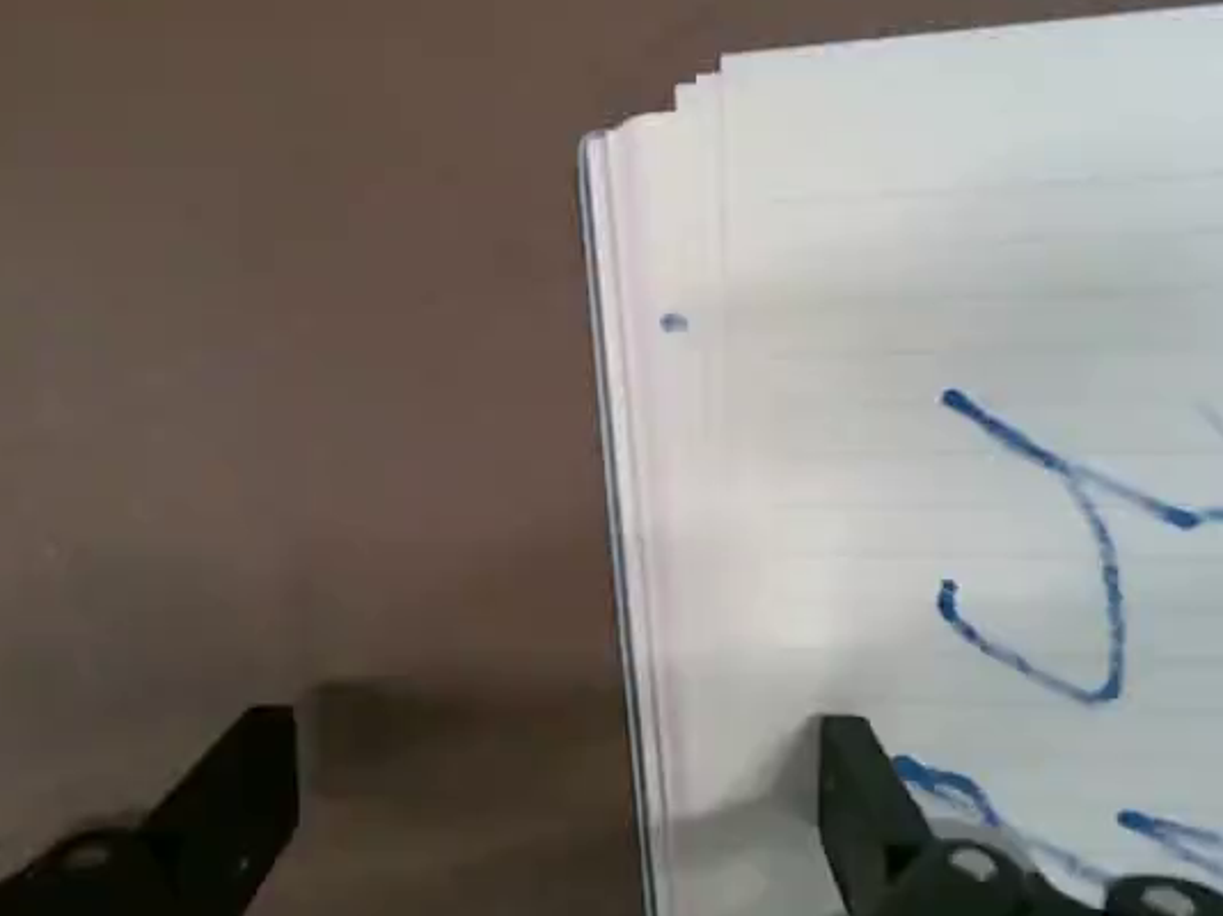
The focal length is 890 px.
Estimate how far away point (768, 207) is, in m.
0.140
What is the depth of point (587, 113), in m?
0.147
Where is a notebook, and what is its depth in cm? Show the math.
Pixel: (967, 308)
Edges: (959, 32), (962, 820)
Apparent size = sqrt((962 - 959)**2 + (820 - 32)**2) = 788 px
Physical size ~ 12.3 cm
Distance from the camera = focal length * physical size / apparent size = 890 * 12.3 / 788 = 13.9 cm
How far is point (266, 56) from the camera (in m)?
0.151
